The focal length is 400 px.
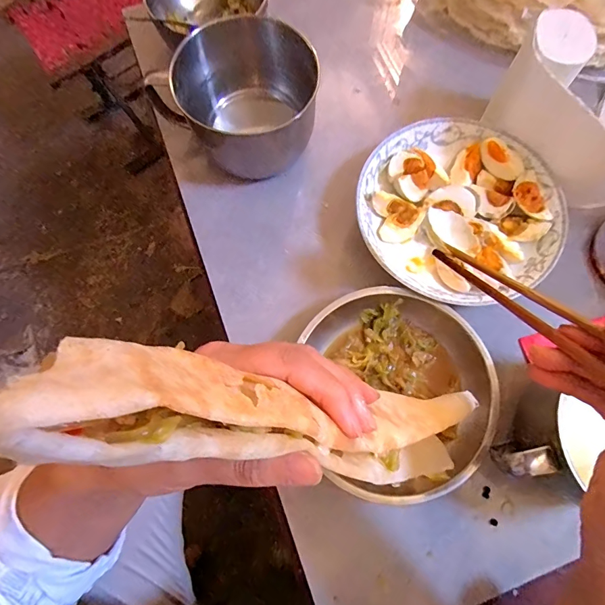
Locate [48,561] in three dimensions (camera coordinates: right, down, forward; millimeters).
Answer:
(-166, 169, 259)

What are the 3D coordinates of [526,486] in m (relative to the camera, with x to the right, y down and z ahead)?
(0.208, 0.170, 0.364)

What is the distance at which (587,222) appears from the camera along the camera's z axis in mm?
442

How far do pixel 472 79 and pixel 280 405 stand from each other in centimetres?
53.6

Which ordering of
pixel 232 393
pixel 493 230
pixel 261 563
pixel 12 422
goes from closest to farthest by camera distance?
pixel 12 422
pixel 232 393
pixel 493 230
pixel 261 563

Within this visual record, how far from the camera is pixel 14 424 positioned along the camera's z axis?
0.086 m

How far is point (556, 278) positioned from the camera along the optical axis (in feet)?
1.492

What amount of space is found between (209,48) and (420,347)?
0.382 metres

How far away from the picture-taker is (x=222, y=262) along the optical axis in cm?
43.8

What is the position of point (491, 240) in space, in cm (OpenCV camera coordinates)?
(19.9, -6.5, 41.4)

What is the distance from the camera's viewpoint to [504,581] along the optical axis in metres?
0.345

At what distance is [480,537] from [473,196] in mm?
333

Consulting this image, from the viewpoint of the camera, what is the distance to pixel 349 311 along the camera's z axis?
1.301ft

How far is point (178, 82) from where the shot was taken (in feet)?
1.410

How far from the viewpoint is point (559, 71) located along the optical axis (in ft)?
1.213

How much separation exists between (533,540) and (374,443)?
261 mm

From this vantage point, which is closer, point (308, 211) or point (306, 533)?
point (306, 533)

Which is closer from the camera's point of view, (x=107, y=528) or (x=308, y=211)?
(x=107, y=528)

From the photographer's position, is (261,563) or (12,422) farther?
(261,563)

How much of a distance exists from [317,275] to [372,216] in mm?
86

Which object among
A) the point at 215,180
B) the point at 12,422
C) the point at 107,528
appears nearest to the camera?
the point at 12,422

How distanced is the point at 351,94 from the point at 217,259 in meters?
0.279

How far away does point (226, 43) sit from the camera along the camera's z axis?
1.371 feet
